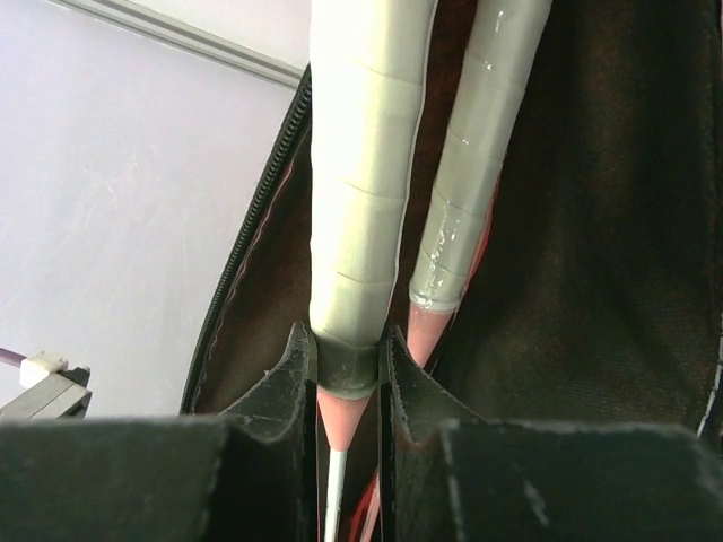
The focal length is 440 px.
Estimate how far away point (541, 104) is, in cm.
17.2
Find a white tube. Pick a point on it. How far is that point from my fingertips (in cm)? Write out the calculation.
Where the fingertips would meet: pixel (353, 333), depth ≈ 14.9 cm
White tube: pixel (508, 27), depth ≈ 12.8 cm
Forward = object depth - fingertip depth = 12.8 - 14.9 = -2.1 cm
Right of the fingertips ≈ 4.6 cm
Down from the fingertips ≈ -9.2 cm
Straight-line distance = sqrt(forward^2 + right^2 + down^2) = sqrt((-2.1)^2 + 4.6^2 + (-9.2)^2) = 10.5 cm
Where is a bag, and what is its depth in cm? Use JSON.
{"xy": [589, 318], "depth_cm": 18.9}
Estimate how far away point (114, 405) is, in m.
0.675
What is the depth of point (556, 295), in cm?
19.5
